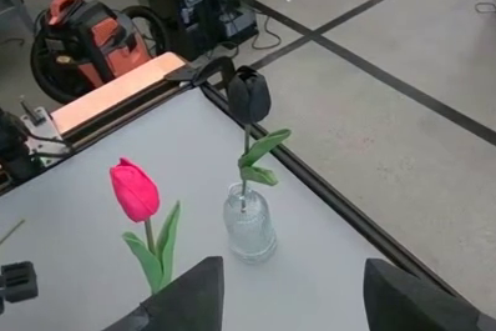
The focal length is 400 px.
With col = int(2 * x / width), which index would the long leaf @ 166,239 get, column 1 or column 0?
=> Column 0.
To drag the long leaf @ 166,239 away from the narrower leaf @ 261,175, should I pull it leftward in the picture?
=> Yes.
After a horizontal flip of the picture, which one should I tell a viewer is the rightmost, the narrower leaf @ 261,175 or the red tulip @ 133,185?
=> The red tulip.
Looking at this photo's reflection in a mirror, which side of the picture is the red tulip @ 133,185 on, left or right?
=> Right.
